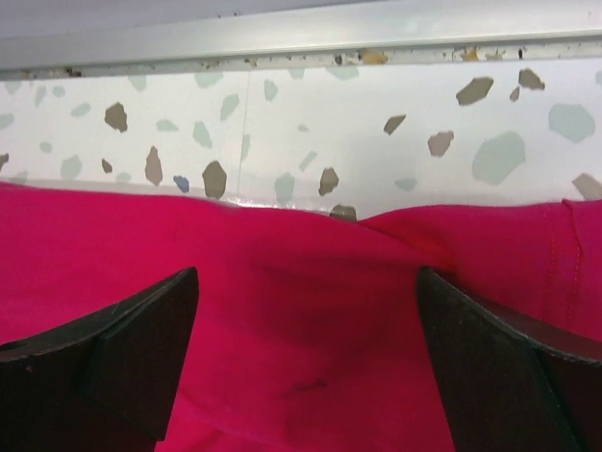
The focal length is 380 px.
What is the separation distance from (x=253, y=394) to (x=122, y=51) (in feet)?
0.651

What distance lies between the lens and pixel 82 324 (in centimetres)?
9.0

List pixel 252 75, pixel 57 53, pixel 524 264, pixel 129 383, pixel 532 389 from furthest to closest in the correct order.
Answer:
pixel 57 53 > pixel 252 75 > pixel 524 264 > pixel 129 383 > pixel 532 389

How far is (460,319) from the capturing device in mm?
105

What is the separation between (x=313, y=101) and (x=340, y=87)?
0.046 ft

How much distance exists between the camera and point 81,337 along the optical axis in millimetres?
80

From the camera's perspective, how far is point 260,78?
18.1 centimetres

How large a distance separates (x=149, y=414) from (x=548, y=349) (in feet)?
0.326

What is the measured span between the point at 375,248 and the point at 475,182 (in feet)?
0.153

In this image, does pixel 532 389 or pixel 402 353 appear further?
pixel 402 353

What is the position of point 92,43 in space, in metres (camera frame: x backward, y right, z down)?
(-0.226, -0.123, -0.108)

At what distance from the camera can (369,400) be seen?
147 millimetres

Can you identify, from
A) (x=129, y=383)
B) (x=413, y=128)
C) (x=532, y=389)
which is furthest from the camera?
(x=413, y=128)

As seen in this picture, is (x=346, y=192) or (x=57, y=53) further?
(x=57, y=53)

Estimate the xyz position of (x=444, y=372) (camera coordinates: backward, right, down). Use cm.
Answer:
(-11.6, 4.5, 4.6)

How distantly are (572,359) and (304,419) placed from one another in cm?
12.0

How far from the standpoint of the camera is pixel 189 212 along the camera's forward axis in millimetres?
183

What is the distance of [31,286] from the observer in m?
0.222

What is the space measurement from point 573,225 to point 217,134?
6.13 inches

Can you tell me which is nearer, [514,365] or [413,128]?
[514,365]

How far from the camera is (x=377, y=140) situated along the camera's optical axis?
0.159 meters

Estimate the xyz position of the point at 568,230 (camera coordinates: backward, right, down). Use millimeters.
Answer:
(-125, 91, 1)

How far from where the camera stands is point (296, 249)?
0.155 meters
